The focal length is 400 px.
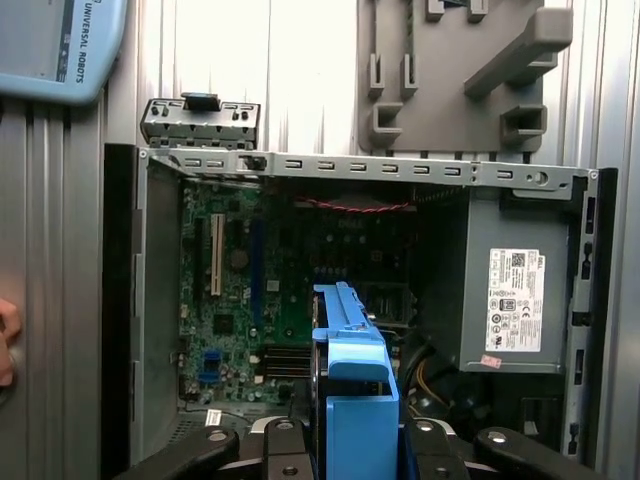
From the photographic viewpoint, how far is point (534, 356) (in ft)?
0.974

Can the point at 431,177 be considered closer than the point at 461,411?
Yes

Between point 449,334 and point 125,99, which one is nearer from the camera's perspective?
point 449,334

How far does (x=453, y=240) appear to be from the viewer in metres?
0.319

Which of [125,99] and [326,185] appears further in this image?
[125,99]

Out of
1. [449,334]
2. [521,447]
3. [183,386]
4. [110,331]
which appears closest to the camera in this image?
[521,447]

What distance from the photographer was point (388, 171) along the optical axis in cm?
27.2

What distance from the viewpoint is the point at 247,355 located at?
1.411 ft

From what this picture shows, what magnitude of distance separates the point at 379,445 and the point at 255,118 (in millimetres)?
260

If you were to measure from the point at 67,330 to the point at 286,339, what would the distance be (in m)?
0.249

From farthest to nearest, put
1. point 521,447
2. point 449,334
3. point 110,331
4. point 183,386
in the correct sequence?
point 183,386 → point 449,334 → point 110,331 → point 521,447

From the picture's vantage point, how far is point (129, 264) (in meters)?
0.269

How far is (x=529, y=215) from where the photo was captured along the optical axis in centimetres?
29.1

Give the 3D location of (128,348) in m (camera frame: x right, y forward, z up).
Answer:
(-0.132, 0.272, -0.071)

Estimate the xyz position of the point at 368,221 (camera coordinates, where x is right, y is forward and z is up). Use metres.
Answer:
(0.052, 0.427, 0.026)

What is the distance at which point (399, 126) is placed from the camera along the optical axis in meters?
0.435

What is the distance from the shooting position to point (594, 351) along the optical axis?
0.287 m

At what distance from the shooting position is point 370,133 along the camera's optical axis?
0.417m

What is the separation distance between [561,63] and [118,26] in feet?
1.581

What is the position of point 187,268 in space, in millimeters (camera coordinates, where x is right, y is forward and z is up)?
(-142, 424, -25)

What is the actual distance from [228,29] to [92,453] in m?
0.504

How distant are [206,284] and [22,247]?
0.214m

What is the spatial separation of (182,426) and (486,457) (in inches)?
15.28
